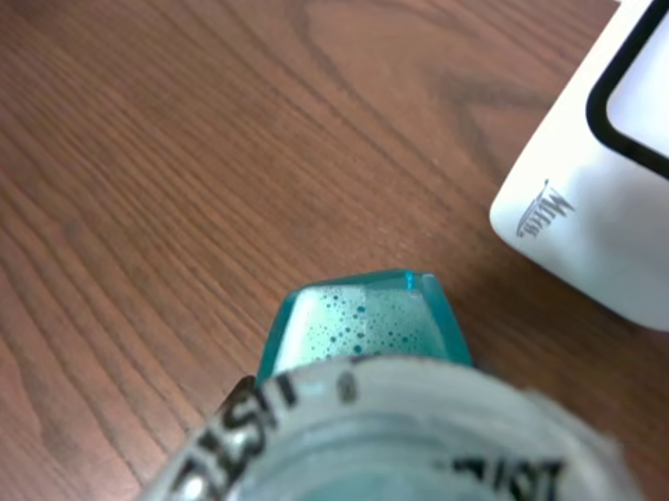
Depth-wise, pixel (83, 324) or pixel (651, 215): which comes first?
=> pixel (651, 215)
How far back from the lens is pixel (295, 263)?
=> 210 millimeters
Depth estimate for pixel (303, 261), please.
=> 209 millimeters
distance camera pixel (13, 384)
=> 207 millimeters
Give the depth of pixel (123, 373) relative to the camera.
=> 203 millimeters
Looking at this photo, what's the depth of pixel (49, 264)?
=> 223 millimeters
